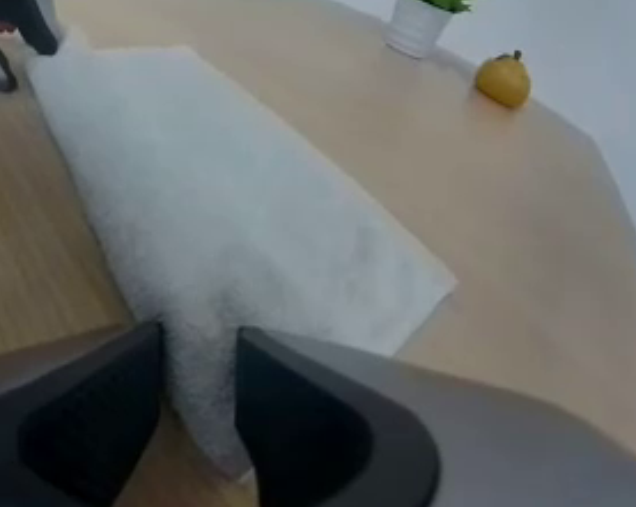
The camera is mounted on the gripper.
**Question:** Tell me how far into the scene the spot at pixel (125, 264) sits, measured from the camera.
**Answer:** Depth: 5.0 inches.

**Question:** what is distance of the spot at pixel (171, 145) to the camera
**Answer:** The spot at pixel (171, 145) sits about 6.9 inches away.

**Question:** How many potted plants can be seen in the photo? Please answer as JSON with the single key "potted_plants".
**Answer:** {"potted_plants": 1}

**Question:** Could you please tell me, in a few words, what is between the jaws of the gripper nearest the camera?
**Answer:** A white towel

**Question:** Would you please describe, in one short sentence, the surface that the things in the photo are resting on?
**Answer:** They are resting on a light wooden tabletop.

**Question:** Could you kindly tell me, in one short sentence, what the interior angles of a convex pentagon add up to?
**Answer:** The interior angles of a convex pentagon add up to 540 degrees.

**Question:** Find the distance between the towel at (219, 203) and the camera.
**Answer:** The camera is 6.1 inches from the towel at (219, 203).

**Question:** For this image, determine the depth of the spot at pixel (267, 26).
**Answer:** Close to 16.9 inches.

